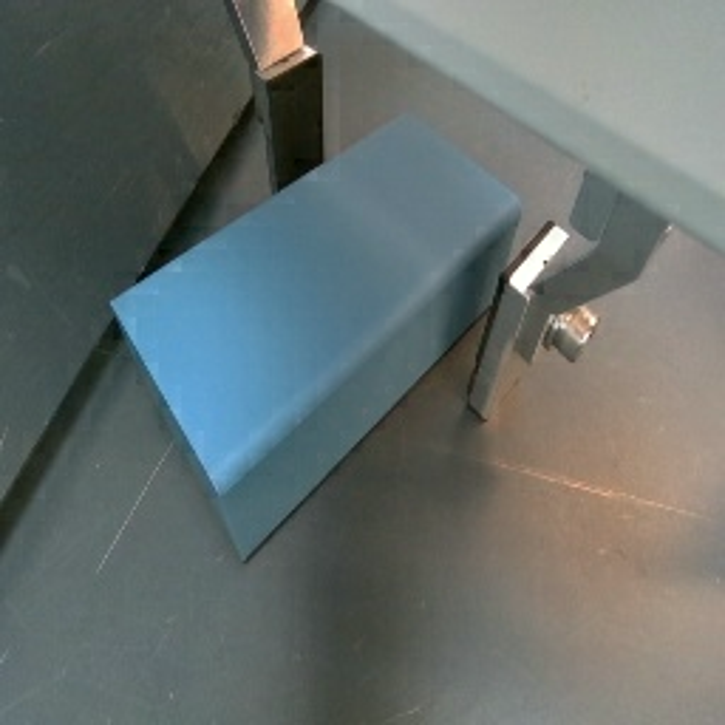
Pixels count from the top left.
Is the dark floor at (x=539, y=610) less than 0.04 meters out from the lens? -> no
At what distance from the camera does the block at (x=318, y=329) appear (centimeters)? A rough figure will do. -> Somewhere near 10 centimeters.
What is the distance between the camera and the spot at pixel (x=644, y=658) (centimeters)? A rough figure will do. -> It's 10 centimeters away.
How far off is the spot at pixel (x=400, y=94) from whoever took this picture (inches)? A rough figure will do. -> Around 8 inches.
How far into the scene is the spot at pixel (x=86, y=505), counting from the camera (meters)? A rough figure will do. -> Roughly 0.11 meters.
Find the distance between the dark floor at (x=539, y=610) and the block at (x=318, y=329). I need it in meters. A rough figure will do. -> 0.07 meters
